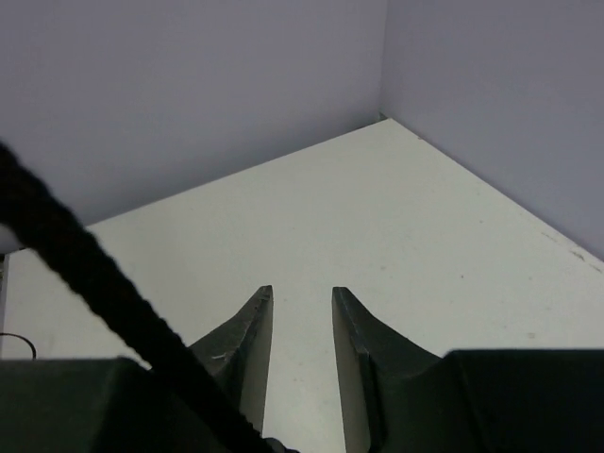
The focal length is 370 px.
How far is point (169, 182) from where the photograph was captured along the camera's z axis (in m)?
0.652

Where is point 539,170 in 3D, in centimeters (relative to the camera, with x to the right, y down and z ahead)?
(31.9, -8.1, 50.4)

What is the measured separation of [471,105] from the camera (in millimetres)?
566

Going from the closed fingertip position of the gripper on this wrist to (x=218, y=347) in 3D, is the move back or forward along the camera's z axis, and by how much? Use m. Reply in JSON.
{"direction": "back", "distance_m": 0.066}

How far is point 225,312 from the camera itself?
0.451m

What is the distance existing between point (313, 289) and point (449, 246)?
0.194 metres

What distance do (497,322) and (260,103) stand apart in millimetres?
495

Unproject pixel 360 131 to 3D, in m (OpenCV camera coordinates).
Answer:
(0.105, -0.188, 0.715)

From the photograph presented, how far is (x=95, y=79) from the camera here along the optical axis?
510mm

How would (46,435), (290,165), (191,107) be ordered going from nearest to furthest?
1. (46,435)
2. (191,107)
3. (290,165)

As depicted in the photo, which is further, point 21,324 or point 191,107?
point 191,107

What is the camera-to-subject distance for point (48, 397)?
0.103ft

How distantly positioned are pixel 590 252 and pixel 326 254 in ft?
1.129

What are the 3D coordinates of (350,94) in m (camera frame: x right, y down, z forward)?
(0.086, -0.262, 0.722)

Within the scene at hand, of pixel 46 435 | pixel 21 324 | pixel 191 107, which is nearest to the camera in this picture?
pixel 46 435

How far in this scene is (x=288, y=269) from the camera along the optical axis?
49.0 centimetres

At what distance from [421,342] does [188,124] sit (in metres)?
0.481

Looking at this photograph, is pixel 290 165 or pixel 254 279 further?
pixel 290 165

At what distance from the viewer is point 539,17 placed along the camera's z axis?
1.426ft

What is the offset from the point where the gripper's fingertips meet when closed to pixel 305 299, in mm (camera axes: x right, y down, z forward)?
(0, 63, 307)

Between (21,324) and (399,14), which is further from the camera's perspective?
(399,14)

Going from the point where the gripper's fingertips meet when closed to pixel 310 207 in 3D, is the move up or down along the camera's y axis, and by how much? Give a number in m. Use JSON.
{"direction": "up", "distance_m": 0.057}

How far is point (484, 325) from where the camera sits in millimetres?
414

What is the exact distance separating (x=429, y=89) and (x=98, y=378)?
2.258 ft

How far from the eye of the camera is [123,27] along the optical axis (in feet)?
1.603

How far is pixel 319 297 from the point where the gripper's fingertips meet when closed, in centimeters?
31.4

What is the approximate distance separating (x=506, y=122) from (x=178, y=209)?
507mm
